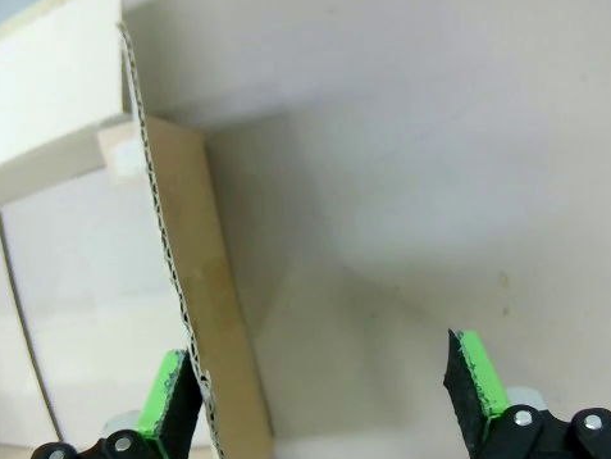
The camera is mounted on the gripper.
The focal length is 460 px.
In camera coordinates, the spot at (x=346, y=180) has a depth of 0.330 m.
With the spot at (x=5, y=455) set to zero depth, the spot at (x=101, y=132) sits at -0.135 m.
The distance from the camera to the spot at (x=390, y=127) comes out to 0.322 m.
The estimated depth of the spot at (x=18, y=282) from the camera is 0.383 m.
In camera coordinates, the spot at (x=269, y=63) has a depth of 0.334 m.
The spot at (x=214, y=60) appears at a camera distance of 0.342 m.
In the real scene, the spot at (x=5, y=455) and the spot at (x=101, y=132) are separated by 0.381 m, point to point.
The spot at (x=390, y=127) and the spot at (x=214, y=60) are 0.144 m apart.
